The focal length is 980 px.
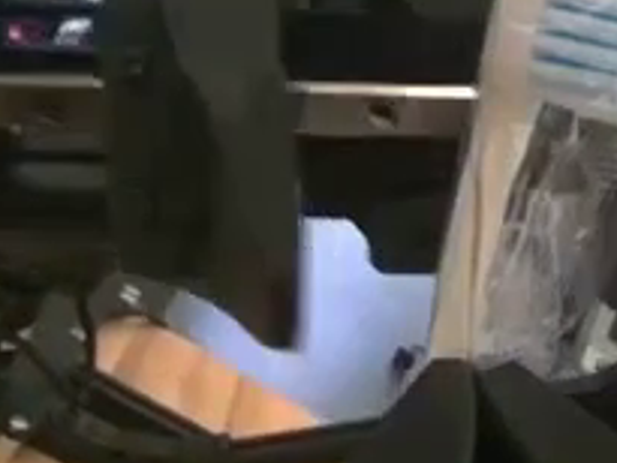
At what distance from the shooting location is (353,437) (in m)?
0.578

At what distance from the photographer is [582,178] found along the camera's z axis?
0.354 ft

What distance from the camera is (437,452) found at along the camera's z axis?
0.079 metres

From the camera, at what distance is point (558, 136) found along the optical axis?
0.105 m

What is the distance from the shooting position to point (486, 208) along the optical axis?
104mm

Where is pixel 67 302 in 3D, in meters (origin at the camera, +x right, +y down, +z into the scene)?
(-0.148, 0.044, 0.619)

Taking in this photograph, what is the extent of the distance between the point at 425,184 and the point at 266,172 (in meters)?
0.065

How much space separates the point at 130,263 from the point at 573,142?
0.097 m

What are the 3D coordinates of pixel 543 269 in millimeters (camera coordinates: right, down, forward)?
(27, 4, 110)

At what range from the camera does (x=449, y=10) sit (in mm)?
188

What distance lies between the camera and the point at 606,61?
0.099 meters

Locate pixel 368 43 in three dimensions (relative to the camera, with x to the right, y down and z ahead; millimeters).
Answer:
(12, -36, 187)

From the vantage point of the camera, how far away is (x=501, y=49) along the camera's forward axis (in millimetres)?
101

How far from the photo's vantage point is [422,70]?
0.186 m

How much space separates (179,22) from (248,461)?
46.8 centimetres
